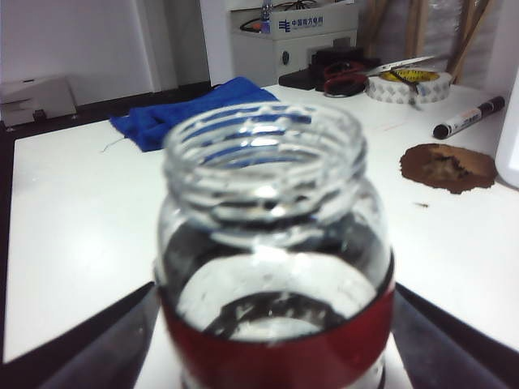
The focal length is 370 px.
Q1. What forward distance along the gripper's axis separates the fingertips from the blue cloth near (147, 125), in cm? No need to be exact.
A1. roughly 36 centimeters

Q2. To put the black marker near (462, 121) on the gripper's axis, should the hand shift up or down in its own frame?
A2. down

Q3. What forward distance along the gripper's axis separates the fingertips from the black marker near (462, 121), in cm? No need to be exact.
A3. roughly 34 centimeters

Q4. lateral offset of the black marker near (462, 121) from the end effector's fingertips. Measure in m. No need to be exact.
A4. 0.22 meters to the right

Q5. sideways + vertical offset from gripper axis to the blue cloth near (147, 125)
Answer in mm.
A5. 142 millimeters to the left; 83 millimeters down

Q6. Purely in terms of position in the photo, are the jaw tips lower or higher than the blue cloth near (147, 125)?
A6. lower

